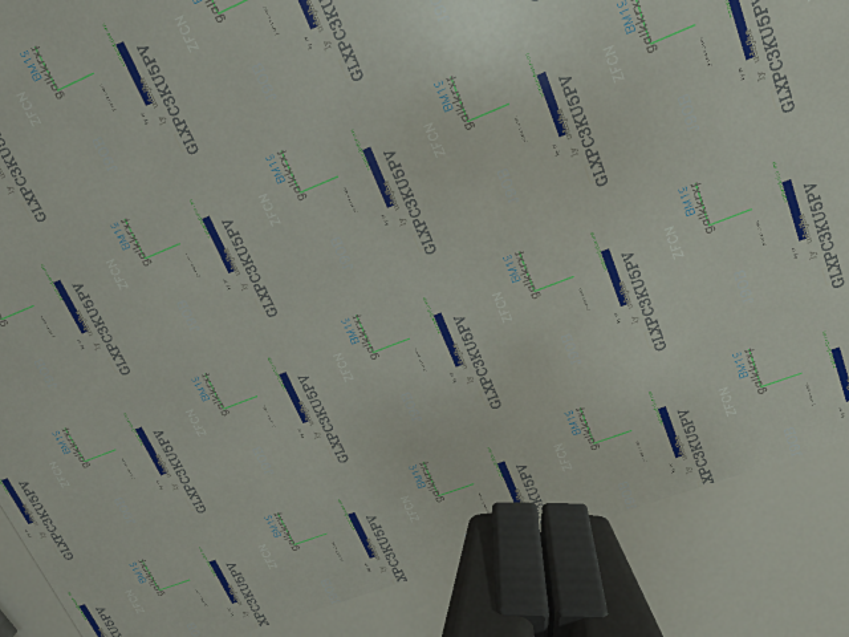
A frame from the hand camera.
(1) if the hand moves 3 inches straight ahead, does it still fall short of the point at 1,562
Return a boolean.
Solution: True
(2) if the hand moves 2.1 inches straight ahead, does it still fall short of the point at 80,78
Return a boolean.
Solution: True
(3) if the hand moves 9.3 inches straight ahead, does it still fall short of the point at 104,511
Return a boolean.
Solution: False
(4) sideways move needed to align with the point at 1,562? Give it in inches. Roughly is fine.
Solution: Left by 6 inches
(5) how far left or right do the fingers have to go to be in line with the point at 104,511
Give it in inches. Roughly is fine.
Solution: Left by 5 inches
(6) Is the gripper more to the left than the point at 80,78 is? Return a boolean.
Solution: False
